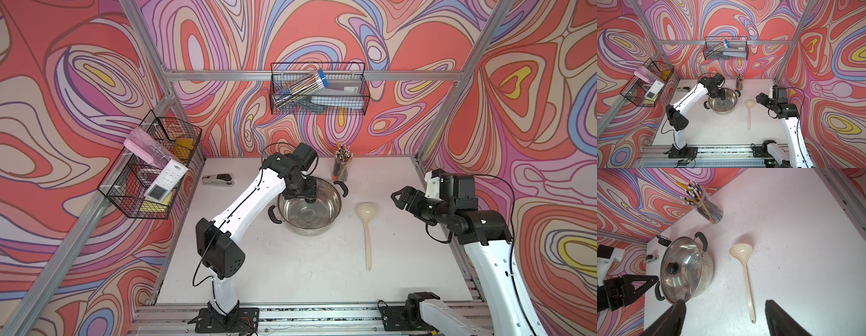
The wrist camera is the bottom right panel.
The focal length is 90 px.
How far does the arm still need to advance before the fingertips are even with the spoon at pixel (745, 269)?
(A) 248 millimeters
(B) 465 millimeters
(A)
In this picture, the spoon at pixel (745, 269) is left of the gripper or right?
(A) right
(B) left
(A)
